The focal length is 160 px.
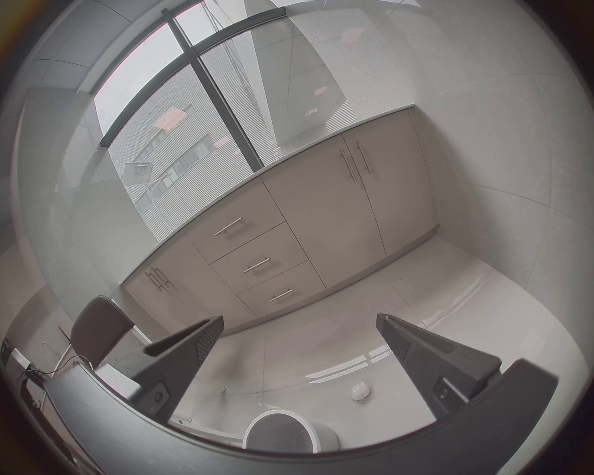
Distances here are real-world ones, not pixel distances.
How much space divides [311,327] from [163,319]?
106.9 centimetres

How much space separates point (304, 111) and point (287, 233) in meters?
0.863

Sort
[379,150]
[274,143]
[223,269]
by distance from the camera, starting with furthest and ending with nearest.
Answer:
[274,143], [223,269], [379,150]

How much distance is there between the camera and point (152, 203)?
1084 mm

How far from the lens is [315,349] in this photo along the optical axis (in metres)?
0.684

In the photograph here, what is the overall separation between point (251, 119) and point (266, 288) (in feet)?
3.532

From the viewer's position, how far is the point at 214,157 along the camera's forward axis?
3.221ft

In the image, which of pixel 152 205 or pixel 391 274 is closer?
pixel 391 274

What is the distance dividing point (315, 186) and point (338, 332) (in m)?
0.696

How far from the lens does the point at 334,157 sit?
0.596 metres

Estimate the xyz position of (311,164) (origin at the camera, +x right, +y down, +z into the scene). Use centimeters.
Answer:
(5.9, -29.3, 60.1)

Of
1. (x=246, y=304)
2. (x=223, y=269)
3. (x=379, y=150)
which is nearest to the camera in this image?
(x=379, y=150)

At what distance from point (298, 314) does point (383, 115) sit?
114.5cm

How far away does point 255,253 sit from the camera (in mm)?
734

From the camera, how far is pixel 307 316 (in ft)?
2.945

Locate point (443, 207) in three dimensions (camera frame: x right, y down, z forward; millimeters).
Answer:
(801, -167, 678)

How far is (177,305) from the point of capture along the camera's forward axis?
832 millimetres

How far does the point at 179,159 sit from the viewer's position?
96.5 cm

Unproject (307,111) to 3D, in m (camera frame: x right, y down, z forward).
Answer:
(0.076, -0.859, 0.912)

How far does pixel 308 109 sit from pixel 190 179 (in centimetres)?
99.9

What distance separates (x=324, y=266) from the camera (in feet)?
2.598

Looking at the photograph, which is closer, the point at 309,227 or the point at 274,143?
the point at 309,227

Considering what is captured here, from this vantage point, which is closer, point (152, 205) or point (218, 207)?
point (218, 207)
